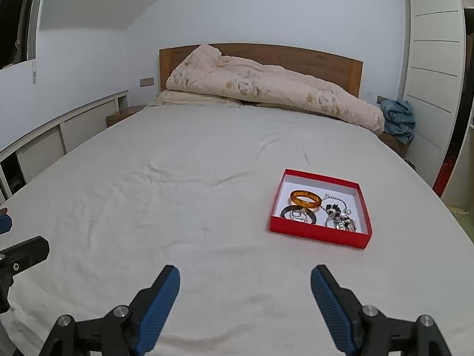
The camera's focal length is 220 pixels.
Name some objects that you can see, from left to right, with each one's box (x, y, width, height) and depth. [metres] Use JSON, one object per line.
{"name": "wooden nightstand", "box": [106, 105, 40, 22], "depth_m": 1.630}
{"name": "red jewelry box", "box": [269, 169, 103, 80], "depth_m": 0.522}
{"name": "amber bangle", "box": [290, 190, 32, 19], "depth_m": 0.479}
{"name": "wooden nightstand", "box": [379, 132, 29, 26], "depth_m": 1.446}
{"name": "blue folded clothing", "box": [380, 99, 35, 46], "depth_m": 1.334}

